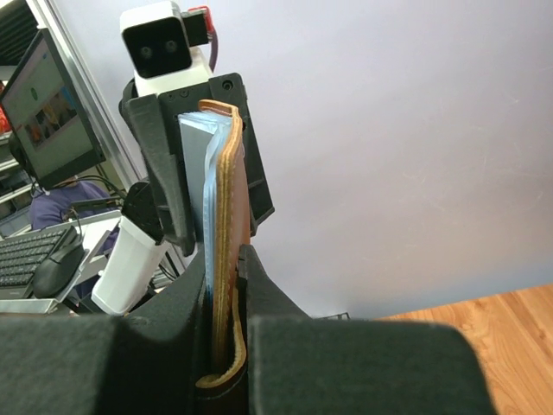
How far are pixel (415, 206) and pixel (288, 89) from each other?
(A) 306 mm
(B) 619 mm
(A) 306 mm
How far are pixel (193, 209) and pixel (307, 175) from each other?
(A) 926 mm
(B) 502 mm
(B) 502 mm
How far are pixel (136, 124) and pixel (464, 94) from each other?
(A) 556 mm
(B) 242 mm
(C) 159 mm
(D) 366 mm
(A) 556 mm
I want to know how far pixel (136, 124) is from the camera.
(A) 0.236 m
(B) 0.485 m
(A) 0.236 m
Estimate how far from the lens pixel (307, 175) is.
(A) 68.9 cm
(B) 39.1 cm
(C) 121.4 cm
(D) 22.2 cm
(A) 68.9 cm
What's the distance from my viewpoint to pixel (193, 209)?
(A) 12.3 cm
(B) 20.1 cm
(B) 20.1 cm
